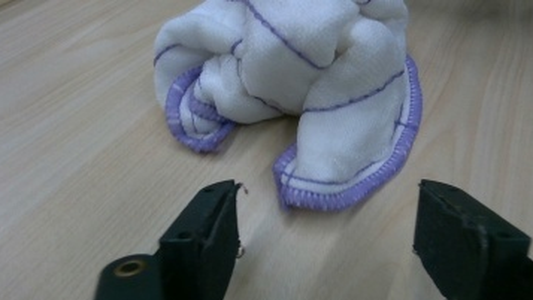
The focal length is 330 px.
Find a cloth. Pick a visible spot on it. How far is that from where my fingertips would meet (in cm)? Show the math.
Where the fingertips would meet: pixel (329, 200), depth ≈ 11.4 cm
Cloth: pixel (260, 60), depth ≈ 11.9 cm
Ahead = object depth - fingertip depth = 11.9 - 11.4 = 0.5 cm
Right of the fingertips ≈ -2.5 cm
Down from the fingertips ≈ -5.1 cm
Straight-line distance = √(ahead² + right² + down²) = √(0.5² + (-2.5)² + (-5.1)²) = 5.7 cm
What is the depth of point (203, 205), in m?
0.080
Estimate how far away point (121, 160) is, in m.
0.135
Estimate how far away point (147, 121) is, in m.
0.148
